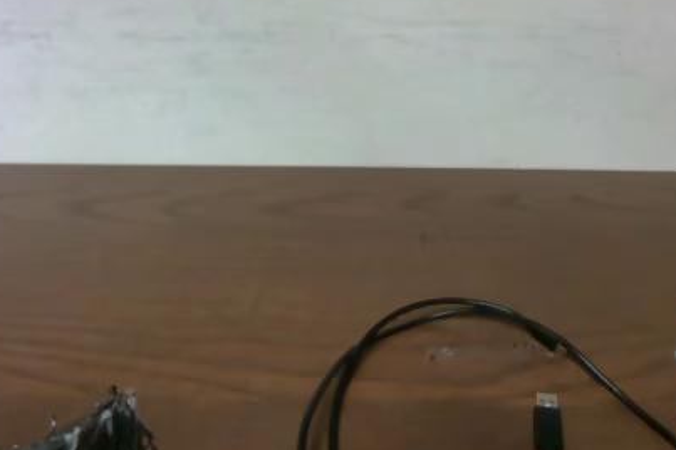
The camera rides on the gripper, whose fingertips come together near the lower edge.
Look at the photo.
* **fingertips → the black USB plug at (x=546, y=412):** 24 cm.
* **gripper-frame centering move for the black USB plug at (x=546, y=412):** 8 cm right; 14 cm down.
